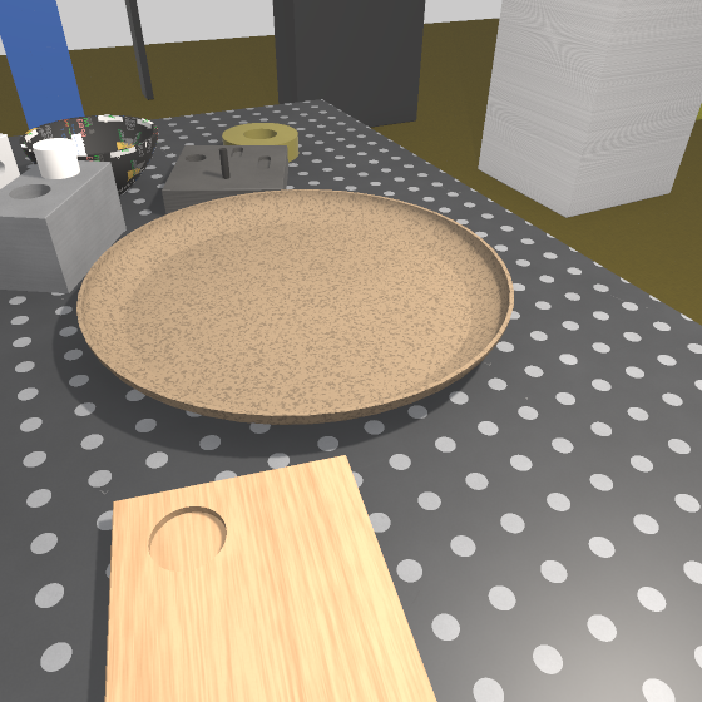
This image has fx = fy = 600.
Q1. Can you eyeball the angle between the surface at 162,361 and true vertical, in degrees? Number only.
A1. 90

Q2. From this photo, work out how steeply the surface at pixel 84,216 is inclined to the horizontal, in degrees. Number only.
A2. 90

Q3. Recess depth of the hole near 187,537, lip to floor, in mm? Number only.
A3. 4

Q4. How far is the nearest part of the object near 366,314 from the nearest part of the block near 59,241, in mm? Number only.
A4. 23

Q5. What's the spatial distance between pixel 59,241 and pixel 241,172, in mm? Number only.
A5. 169

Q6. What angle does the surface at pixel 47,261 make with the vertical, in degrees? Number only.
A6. 0

